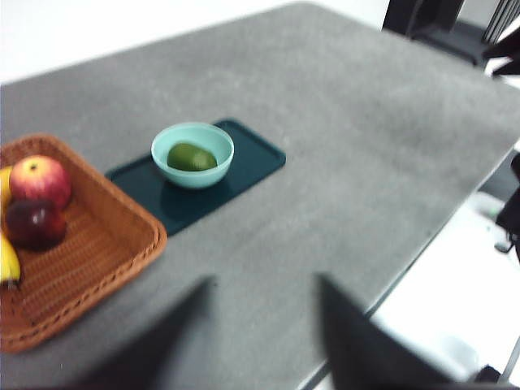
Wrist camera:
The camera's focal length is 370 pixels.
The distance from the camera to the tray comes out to 0.64 meters.
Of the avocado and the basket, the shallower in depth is the basket.
